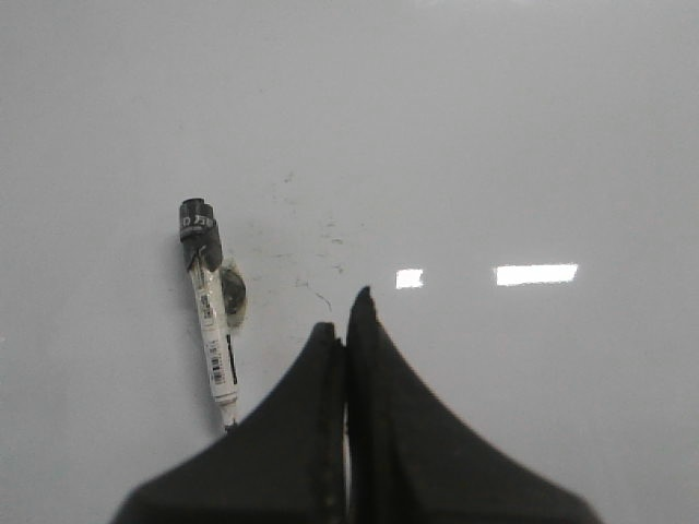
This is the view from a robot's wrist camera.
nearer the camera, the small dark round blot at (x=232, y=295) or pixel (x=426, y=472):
Pixel (x=426, y=472).
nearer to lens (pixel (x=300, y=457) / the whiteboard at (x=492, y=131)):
Pixel (x=300, y=457).
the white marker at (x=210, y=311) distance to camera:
12.1 inches.
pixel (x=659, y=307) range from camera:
12.7 inches.
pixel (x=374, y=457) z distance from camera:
3.1 inches.
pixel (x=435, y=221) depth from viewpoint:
13.3 inches.
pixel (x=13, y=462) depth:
12.6 inches.
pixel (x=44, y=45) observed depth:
13.9 inches.
